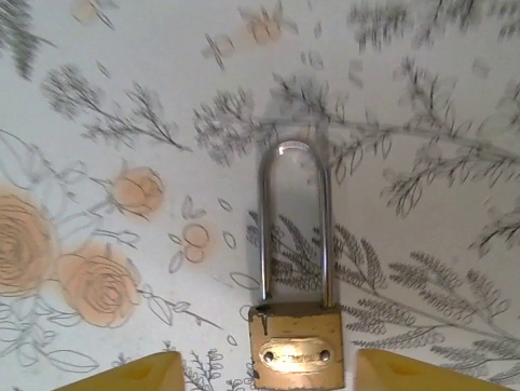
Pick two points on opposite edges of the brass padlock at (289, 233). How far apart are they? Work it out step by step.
Physical size ≈ 8.1 cm
Endpoints: (285, 140), (298, 390)
Size in the image = √((298 − 285)² + (390 − 140)²) = 250 px
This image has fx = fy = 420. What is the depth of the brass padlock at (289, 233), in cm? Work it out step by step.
Depth = focal length × physical size ÷ size in the image = 420 × 8.1 ÷ 250 = 13.6 cm
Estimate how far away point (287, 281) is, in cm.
14.2
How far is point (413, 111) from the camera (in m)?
0.13
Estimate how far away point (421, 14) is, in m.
0.13
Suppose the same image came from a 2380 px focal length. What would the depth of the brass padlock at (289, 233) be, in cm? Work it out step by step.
Depth = focal length × physical size ÷ size in the image = 2380 × 8.1 ÷ 250 = 77.1 cm
